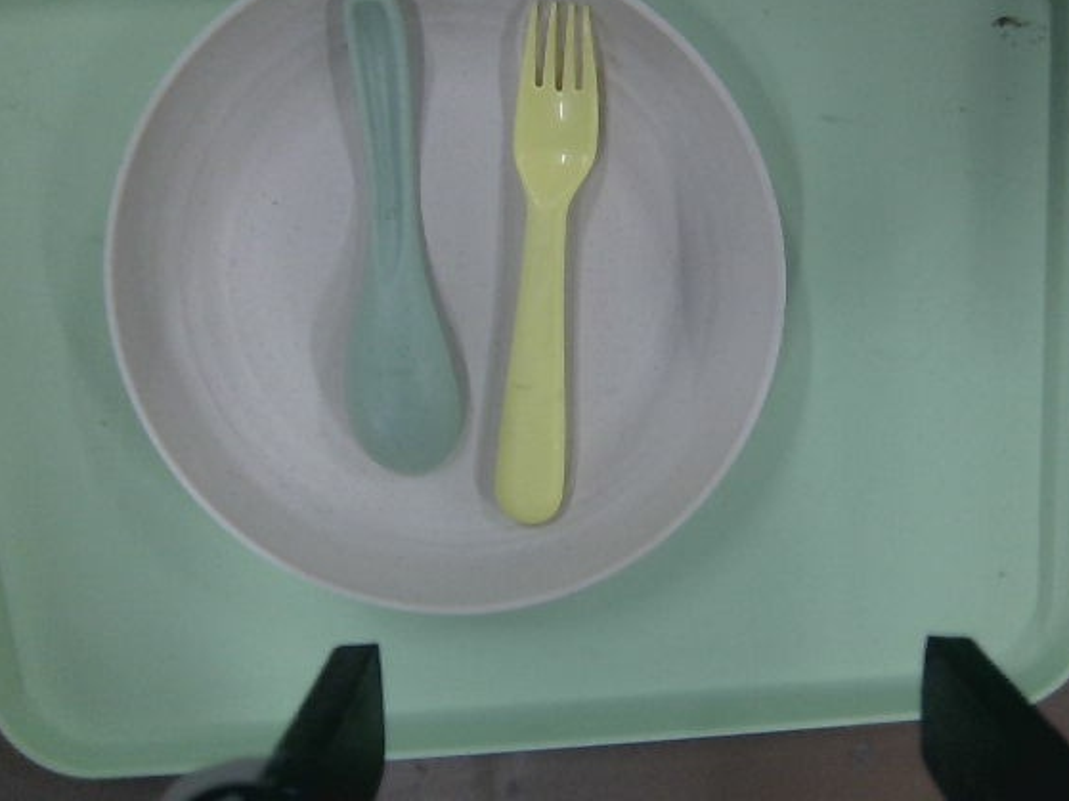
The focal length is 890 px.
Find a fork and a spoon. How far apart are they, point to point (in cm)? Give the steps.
Fork: pixel (559, 83), depth ≈ 27.0 cm
Spoon: pixel (406, 400), depth ≈ 28.8 cm
Difference across the image ≈ 11.0 cm
Depth difference = 28.8 - 27.0 = 1.8 cm
Total distance = √(difference across the image² + depth difference²) = √(11.0² + 1.8²) = 11.1 cm
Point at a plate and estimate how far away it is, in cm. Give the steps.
Position in the image: (236, 236)
Edges: (140, 120), (749, 424)
Size in the image = √((749 - 140)² + (424 - 120)²) = 681 px
Physical size ≈ 19.9 cm
Distance from the camera = focal length · physical size / size in the image = 890 · 19.9 / 681 = 26.0 cm
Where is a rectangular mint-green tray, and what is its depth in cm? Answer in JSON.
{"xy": [911, 46], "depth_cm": 27.6}
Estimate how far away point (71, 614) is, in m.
0.301
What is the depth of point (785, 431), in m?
0.296
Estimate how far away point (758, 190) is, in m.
0.259
